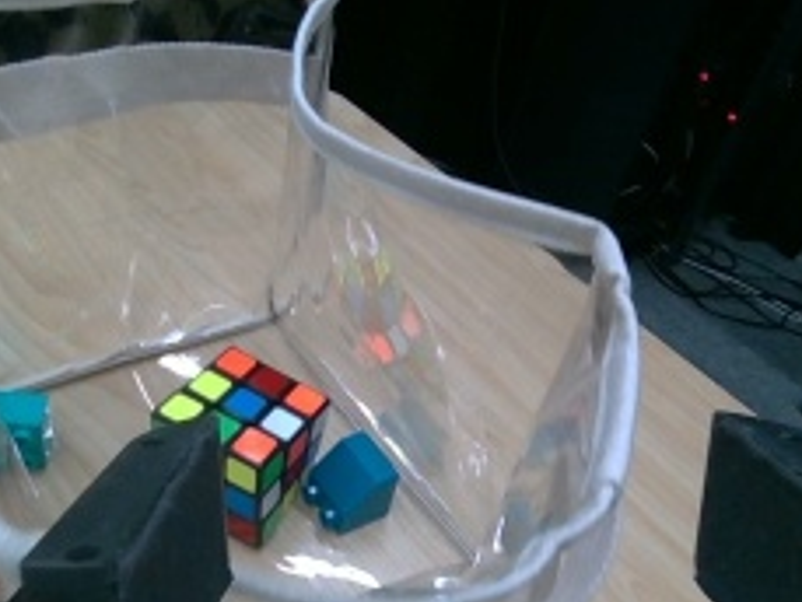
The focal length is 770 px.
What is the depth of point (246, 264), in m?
0.50
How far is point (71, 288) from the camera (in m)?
0.45
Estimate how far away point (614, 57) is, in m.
1.56
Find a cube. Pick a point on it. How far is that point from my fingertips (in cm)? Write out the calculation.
Where the fingertips would meet: at (458, 454), depth ≈ 11.2 cm
Cube: at (267, 407), depth ≈ 33.3 cm
Forward = object depth - fingertip depth = 33.3 - 11.2 = 22.1 cm
Right of the fingertips ≈ -6.6 cm
Down from the fingertips ≈ -0.7 cm
Total distance = √(forward² + right² + down²) = √(22.1² + (-6.6)² + (-0.7)²) = 23.1 cm
